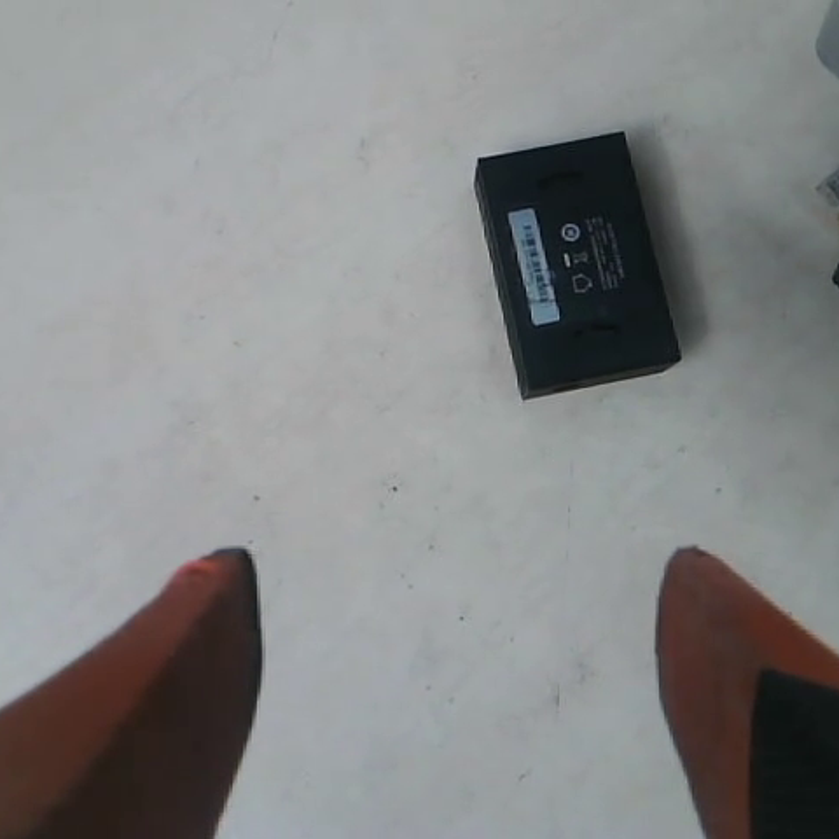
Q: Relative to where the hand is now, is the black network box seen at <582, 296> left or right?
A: right
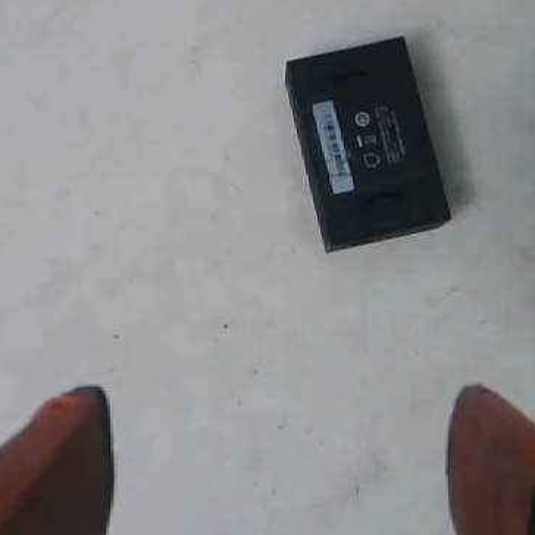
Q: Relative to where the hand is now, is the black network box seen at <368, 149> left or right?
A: right
